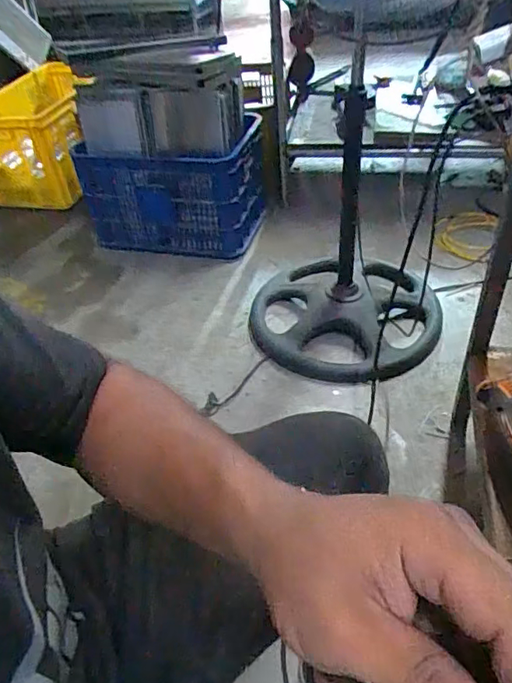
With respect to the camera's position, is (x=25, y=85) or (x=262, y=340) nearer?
(x=262, y=340)

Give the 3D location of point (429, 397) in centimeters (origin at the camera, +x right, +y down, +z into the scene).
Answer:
(39.3, 12.8, 119.7)

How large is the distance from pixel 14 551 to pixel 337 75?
192.4 centimetres

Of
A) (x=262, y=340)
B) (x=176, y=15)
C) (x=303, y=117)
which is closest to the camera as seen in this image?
(x=262, y=340)

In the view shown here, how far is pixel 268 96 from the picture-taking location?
6.534 ft

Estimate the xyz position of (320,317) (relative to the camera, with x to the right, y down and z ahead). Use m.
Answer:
(0.162, -0.060, 1.332)

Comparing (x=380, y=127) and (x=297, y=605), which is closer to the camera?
(x=297, y=605)

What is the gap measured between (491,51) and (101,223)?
1.287m

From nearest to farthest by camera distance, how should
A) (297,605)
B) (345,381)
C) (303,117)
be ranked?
(297,605)
(345,381)
(303,117)

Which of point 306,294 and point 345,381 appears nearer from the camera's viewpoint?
point 345,381

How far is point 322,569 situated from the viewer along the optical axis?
193mm

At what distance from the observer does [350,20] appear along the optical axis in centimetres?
182.7

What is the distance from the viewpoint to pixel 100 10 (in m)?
2.244

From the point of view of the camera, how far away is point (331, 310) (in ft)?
4.353

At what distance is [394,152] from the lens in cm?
166.0

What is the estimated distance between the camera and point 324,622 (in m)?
0.186

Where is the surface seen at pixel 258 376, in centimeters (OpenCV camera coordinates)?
(0.7, 8.5, 127.1)

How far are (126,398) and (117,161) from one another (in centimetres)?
128.2

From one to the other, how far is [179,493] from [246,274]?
1.232m

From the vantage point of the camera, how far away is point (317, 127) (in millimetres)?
1713

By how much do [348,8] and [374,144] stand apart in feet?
1.718

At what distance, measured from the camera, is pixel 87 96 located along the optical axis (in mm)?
1397

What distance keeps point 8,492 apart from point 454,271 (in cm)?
141.4
